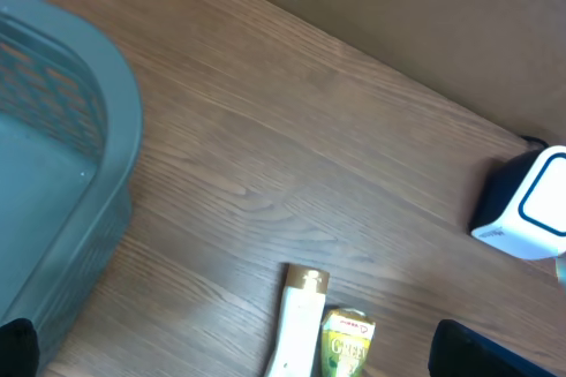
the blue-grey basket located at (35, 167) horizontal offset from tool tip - Left: 23.2cm
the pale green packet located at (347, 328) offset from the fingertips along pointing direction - 24.7cm
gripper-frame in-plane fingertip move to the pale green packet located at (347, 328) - Right: 13.4cm; down: 23.2cm
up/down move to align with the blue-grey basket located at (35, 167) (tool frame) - Down: 8.0cm
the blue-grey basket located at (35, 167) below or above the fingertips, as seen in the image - Above
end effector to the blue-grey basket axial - 35.3cm
